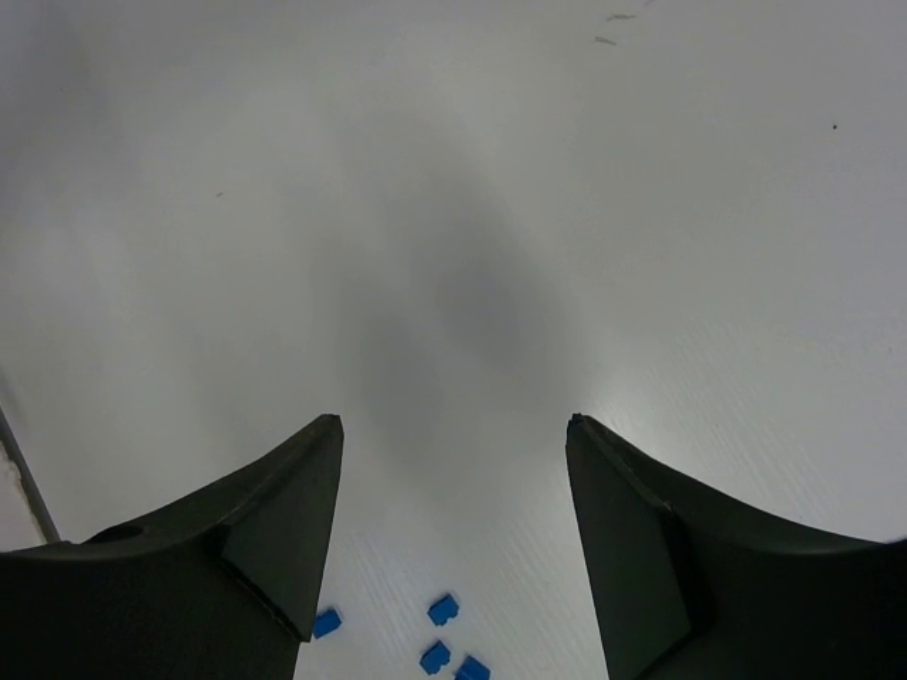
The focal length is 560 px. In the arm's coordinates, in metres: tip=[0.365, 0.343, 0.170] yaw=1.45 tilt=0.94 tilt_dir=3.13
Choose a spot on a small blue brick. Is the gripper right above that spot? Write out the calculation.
Small blue brick: pixel (445, 609)
Where the gripper would land: (503, 408)
Error right in the image ~ -0.035 m
Error up in the image ~ -0.117 m
Image right, in the arm's axes = (cos(yaw), sin(yaw)) = (cos(1.45), sin(1.45)) = (0.121, 0.993)
Image up, in the arm's axes = (-sin(yaw), cos(yaw)) = (-0.993, 0.121)
Move = error right * image right + error up * image up = -0.035 * (0.121, 0.993) + (-0.117) * (-0.993, 0.121) = (0.112, -0.049) m
New position = tip + move = (0.365, 0.343) + (0.112, -0.049) = (0.477, 0.294) m
Distance to move = sqrt(0.112**2 + (-0.049)**2) = 0.122 m
Lined up (within 0.02 m)? 0.122 >= 0.02, so no
